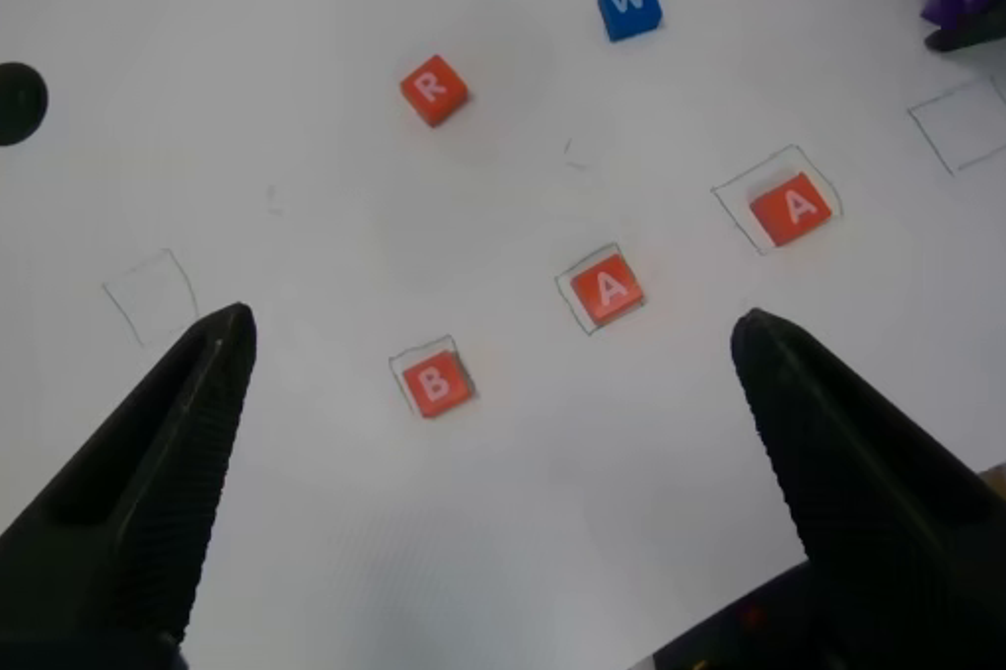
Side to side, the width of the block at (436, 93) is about 0.03 metres.
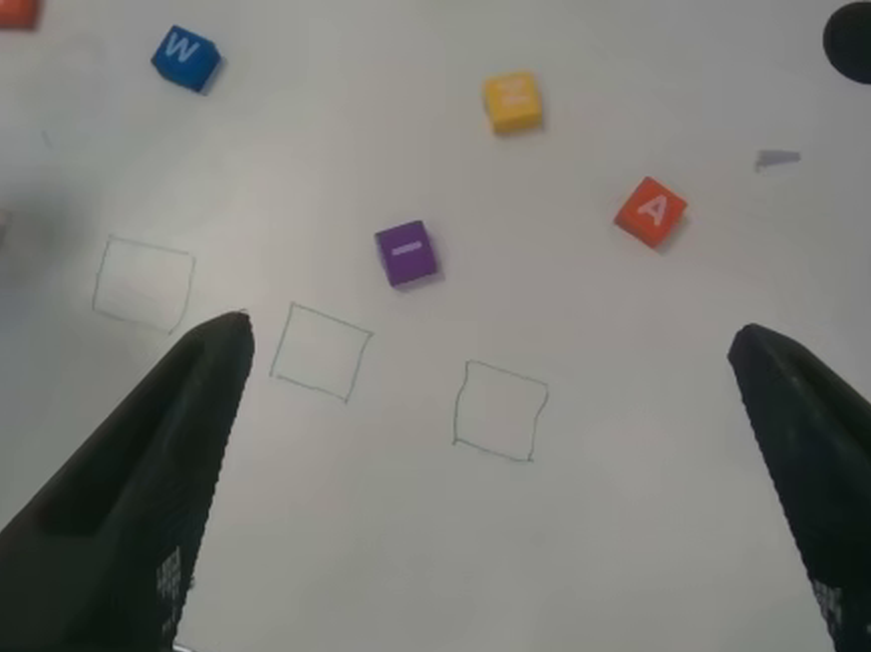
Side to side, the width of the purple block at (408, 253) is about 0.03 metres.
